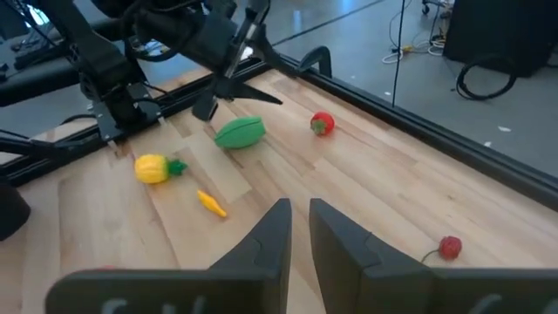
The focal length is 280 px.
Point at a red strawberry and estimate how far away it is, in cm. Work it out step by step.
Pixel: (323, 122)
Edge pixels: (313, 115), (329, 131)
Size in the image = √((329 − 313)² + (131 − 115)²) = 23 px
Real size ≈ 3.8 cm
Distance = focal length × real size / size in the image = 280 × 3.8 / 23 = 46.3 cm
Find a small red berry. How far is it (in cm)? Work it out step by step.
Pixel: (450, 248)
Edge pixels: (450, 236), (450, 260)
Size in the image = 260 − 236 = 24 px
Real size ≈ 2.4 cm
Distance = focal length × real size / size in the image = 280 × 2.4 / 24 = 28.0 cm
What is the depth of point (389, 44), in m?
2.583
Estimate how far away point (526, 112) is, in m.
1.647
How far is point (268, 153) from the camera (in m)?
0.475
